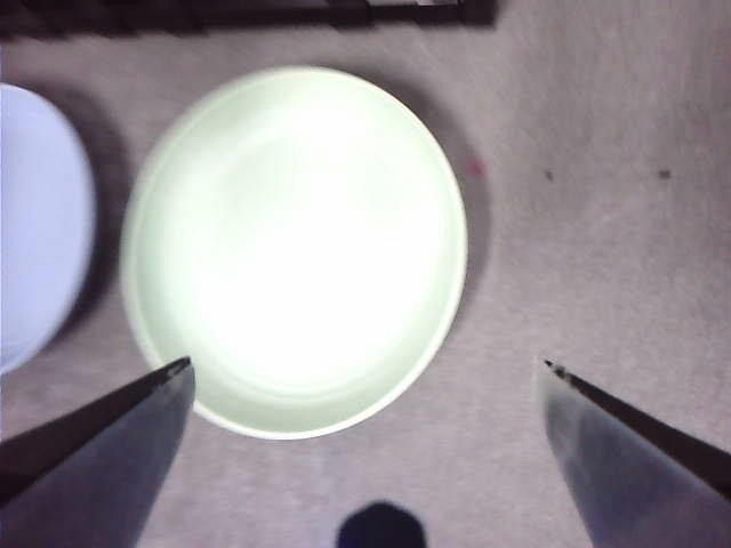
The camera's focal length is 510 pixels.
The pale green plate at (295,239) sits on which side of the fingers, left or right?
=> left
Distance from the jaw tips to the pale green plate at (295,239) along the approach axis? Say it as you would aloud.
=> seventeen centimetres
